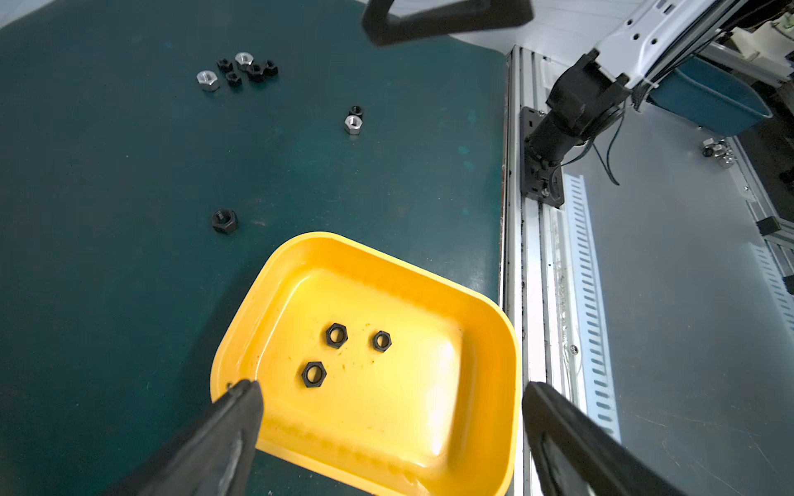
forward reach from the jaw tips to the black nut at 315,366 - 0.121 metres
fingertip-to-black nut at 315,366 lateral offset - left by 0.073 metres
